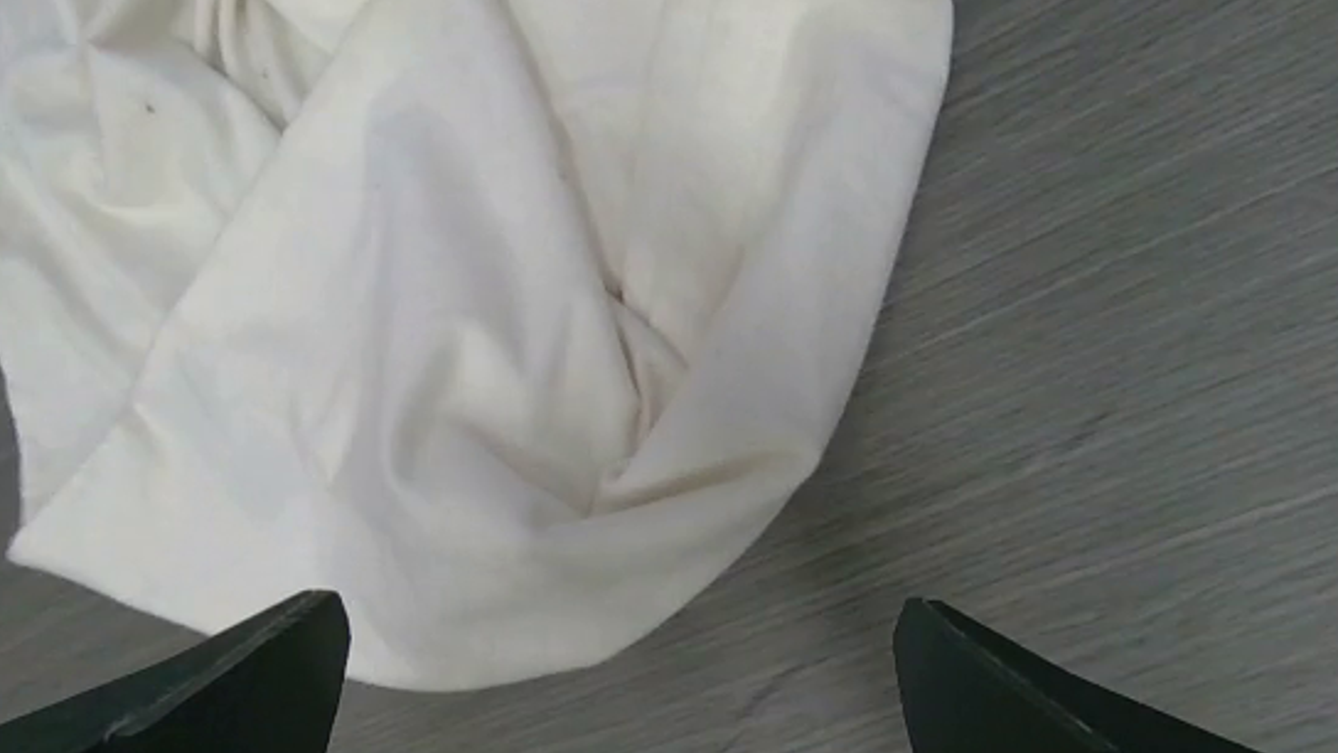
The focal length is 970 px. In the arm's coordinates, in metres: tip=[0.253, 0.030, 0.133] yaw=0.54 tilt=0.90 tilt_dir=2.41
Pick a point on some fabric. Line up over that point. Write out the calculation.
Fabric: pixel (421, 262)
Spot straight below the gripper: (770, 561)
Error right in the picture: about -0.087 m
Error up in the picture: about 0.078 m
Picture right, in the arm's axes = (cos(yaw), sin(yaw)) = (cos(0.54), sin(0.54)) = (0.858, 0.514)
Picture up, in the arm's axes = (-sin(yaw), cos(yaw)) = (-0.514, 0.858)
Move = error right * picture right + error up * picture up = -0.087 * (0.858, 0.514) + 0.078 * (-0.514, 0.858) = (-0.115, 0.022) m
Target = tip + move = (0.253, 0.030) + (-0.115, 0.022) = (0.138, 0.052) m
Length of the move = sqrt((-0.115)^2 + 0.022^2) = 0.117 m
Lined up before moving (within 0.02 m)? 0.117 >= 0.02, so no
